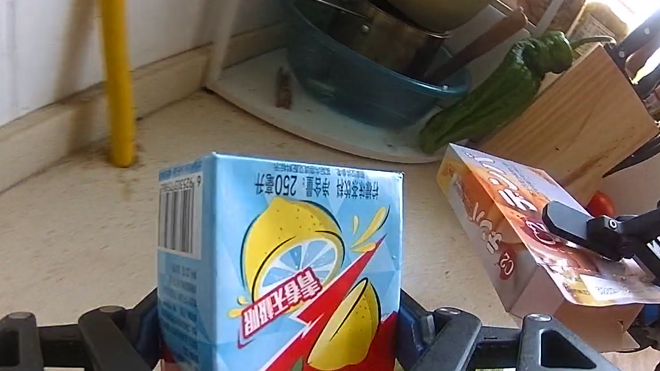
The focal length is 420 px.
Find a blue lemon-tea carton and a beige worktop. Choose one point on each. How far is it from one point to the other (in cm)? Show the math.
Blue lemon-tea carton: pixel (293, 279), depth ≈ 9.4 cm
Beige worktop: pixel (51, 239), depth ≈ 23.4 cm
Difference in the image plane ≈ 14.6 cm
Depth difference = 23.4 - 9.4 = 14.0 cm
Total distance = √(difference in the image plane² + depth difference²) = √(14.6² + 14.0²) = 20.2 cm
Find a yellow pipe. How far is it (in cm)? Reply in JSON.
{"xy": [119, 26], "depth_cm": 23.6}
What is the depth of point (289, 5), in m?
0.379
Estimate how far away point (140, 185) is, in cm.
28.8
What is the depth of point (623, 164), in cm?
33.4
